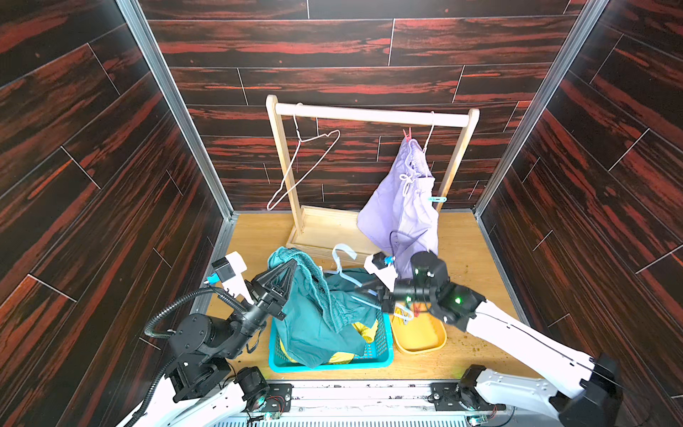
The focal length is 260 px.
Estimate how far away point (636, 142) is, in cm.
58.3
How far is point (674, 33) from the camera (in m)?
0.518
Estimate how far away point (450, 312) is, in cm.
52.8
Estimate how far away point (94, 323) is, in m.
0.563
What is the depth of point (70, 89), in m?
0.541
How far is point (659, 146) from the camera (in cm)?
54.1
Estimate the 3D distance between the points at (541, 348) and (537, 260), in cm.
56.5
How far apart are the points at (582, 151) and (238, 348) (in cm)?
98.0
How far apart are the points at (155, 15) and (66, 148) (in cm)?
45.4
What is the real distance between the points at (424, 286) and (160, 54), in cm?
97.5
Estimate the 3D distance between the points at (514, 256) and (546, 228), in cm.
19.8
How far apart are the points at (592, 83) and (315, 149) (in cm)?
81.8
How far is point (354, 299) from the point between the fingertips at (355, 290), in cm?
5.8
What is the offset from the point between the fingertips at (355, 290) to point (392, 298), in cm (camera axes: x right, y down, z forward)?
8.4, 0.4, -6.3
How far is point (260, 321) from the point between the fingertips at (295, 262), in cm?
12.5
